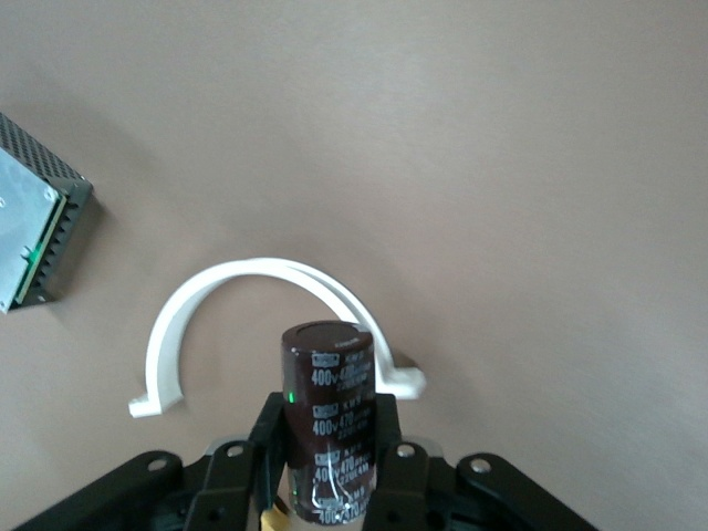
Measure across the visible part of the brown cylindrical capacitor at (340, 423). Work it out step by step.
Physical size ≈ 2.8 cm
Endpoints: (288, 423), (374, 423)
Size in the image = 374 − 288 = 86 px
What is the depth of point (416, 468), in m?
0.110
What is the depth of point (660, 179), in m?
0.220
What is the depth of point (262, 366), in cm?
28.9
